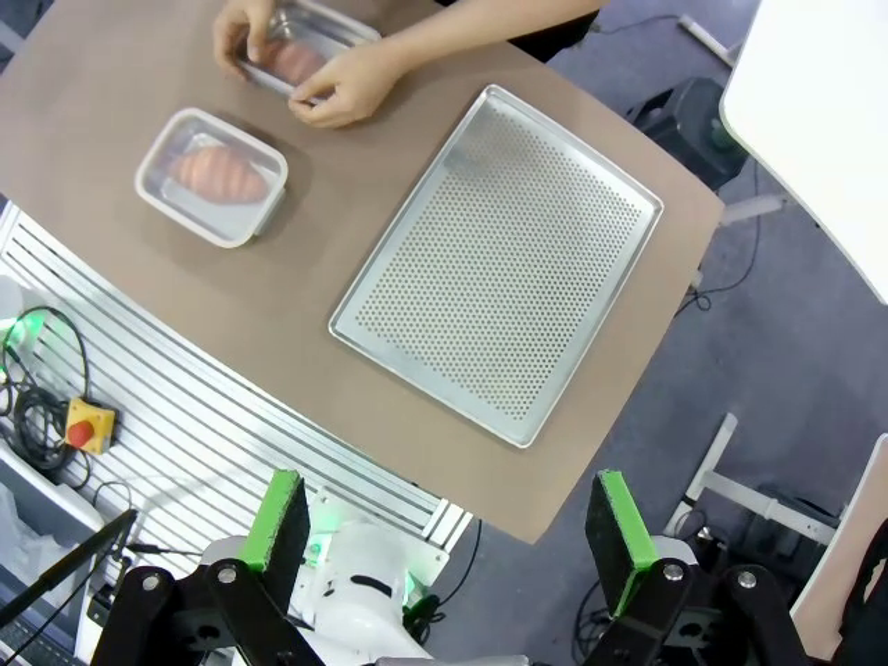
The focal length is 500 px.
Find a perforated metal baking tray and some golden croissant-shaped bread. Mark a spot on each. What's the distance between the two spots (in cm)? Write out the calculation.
Perforated metal baking tray: pixel (482, 297), depth ≈ 64.8 cm
Golden croissant-shaped bread: pixel (214, 172), depth ≈ 56.2 cm
Difference across the image ≈ 37.2 cm
Depth difference = 64.8 − 56.2 = 8.6 cm
Distance = √(difference across the image² + depth difference²) = √(37.2² + 8.6²) = 38.2 cm
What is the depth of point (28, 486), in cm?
64.9
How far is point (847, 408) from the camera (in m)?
1.787
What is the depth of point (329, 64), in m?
0.526
